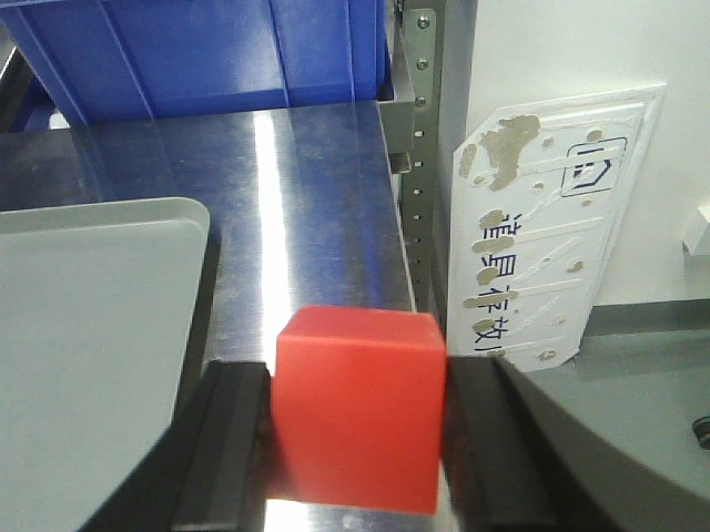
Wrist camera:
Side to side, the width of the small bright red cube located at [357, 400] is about 1.2 inches.
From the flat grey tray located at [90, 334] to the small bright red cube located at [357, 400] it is 11.6 inches.
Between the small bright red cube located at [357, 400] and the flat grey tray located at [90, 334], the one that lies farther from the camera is the flat grey tray.
